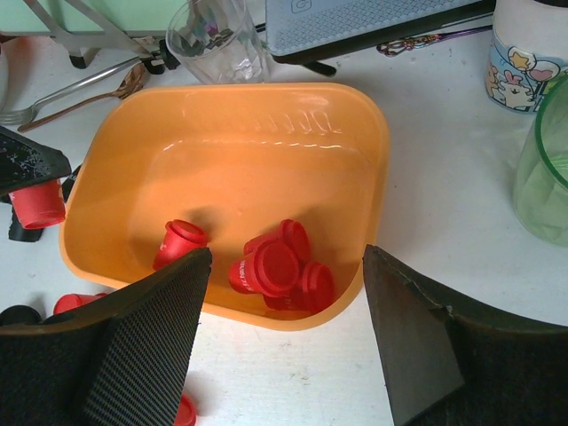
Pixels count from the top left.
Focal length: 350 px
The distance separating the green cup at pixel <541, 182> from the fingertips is 13.6 cm.
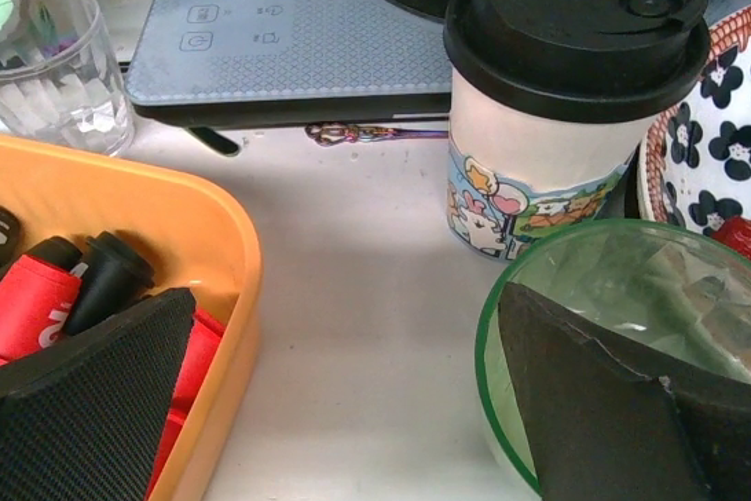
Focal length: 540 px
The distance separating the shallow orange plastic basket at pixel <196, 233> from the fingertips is 10.8 cm.
